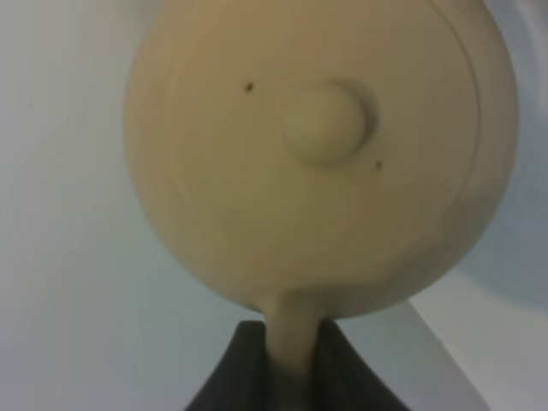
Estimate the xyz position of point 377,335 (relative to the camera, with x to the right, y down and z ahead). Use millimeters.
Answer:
(61, 77, 306)

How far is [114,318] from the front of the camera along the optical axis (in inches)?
12.13

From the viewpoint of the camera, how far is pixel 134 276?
307mm

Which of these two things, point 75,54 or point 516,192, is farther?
point 75,54

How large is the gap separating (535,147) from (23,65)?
266 mm

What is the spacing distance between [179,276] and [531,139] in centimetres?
19.9

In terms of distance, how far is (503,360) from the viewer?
264 millimetres

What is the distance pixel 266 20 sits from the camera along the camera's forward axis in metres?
0.106

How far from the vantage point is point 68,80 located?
297 mm

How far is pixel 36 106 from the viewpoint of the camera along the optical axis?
299 mm

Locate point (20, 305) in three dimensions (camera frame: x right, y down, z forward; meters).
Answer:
(-0.148, 0.060, 0.309)

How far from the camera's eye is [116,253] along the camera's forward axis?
1.007 ft

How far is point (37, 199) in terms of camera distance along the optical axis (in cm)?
30.8

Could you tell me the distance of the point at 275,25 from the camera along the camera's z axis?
0.106 m

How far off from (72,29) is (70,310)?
16.1 cm

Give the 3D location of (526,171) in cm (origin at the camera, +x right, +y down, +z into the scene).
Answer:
(9.5, -1.2, 19.7)

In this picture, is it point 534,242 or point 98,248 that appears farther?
point 98,248

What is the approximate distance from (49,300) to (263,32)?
0.257 meters

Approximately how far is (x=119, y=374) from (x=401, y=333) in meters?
0.166

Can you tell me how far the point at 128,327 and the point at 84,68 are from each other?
151 mm
